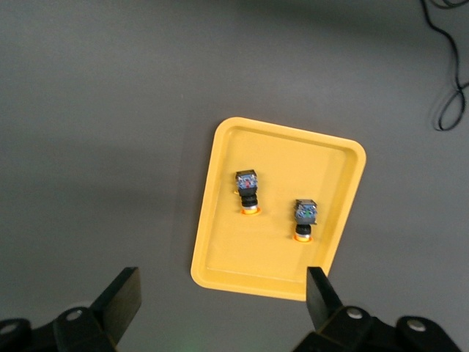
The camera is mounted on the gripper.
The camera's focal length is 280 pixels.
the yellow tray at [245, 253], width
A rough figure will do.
I'd put it at 27 centimeters.
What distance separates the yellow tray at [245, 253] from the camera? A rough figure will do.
The depth is 57 centimeters.
